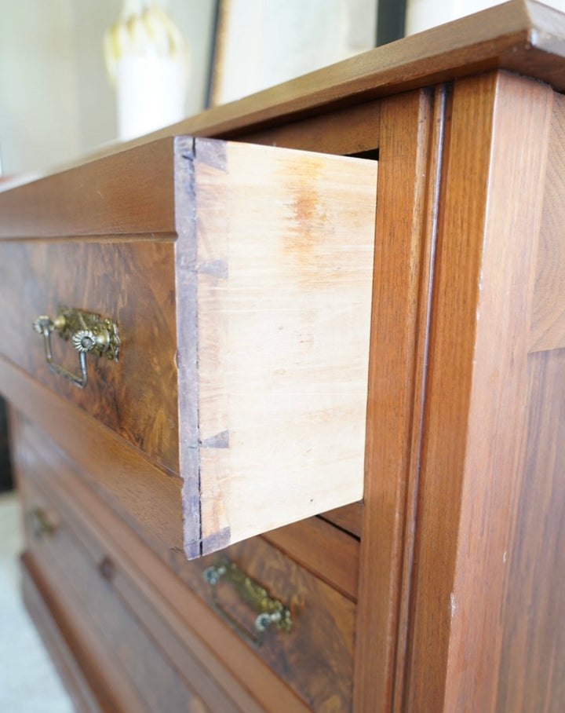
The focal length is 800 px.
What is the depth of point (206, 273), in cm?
37.4
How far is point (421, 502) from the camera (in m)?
0.426
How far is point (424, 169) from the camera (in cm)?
40.2
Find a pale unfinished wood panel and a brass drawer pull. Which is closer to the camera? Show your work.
Pale unfinished wood panel: pixel (271, 334), depth ≈ 39.6 cm
Brass drawer pull: pixel (250, 598), depth ≈ 53.9 cm
Compare the depths: 39.6 < 53.9
Closer to the camera: pale unfinished wood panel
